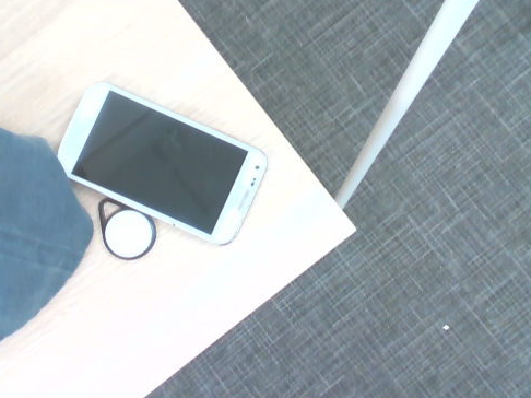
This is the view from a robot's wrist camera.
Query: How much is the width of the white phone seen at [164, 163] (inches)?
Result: approx. 3.0 in
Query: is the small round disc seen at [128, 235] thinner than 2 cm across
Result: no
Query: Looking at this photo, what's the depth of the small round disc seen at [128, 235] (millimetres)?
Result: approx. 486 mm
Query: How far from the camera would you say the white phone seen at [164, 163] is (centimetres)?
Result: approx. 48.4 cm
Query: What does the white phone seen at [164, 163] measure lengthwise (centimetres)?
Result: approx. 14.6 cm
